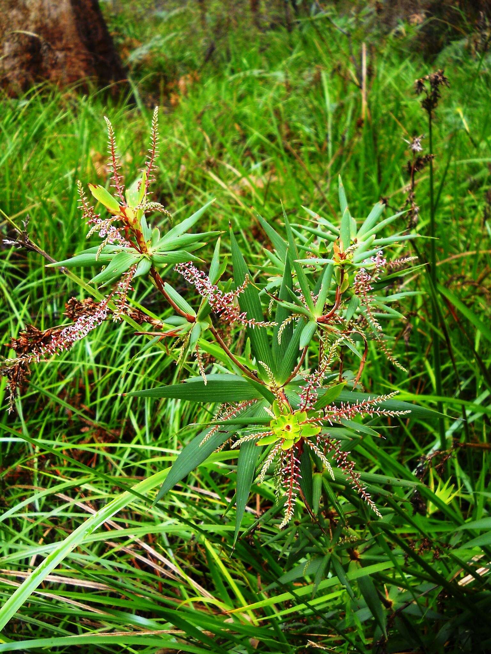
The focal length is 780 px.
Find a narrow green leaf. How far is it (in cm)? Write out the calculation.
Location: (202, 391)
Endpoints: (128, 393), (258, 391)
Size in pixels = √((258 - 128)² + (393 - 391)²) = 130 px
Real size ≈ 8.2 cm
Distance = focal length × real size / size in pixels = 780 × 8.2 / 130 = 49.2 cm
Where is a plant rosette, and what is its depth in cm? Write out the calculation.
Location: (289, 428)
Endpoints: (257, 441), (318, 425)
Size in pixels = √((318 - 257)² + (441 - 425)²) = 63 px
Real size ≈ 3.7 cm
Distance = focal length × real size / size in pixels = 780 × 3.7 / 63 = 45.8 cm
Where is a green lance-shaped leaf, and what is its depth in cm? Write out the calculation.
Location: (250, 306)
Endpoints: (230, 230), (271, 369)
Size in pixels = √((271 - 230)² + (369 - 230)²) = 145 px
Real size ≈ 9.6 cm
Distance = focal length × real size / size in pixels = 780 × 9.6 / 145 = 51.6 cm
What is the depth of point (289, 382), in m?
0.52
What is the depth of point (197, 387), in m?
0.48
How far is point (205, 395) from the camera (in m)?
0.49
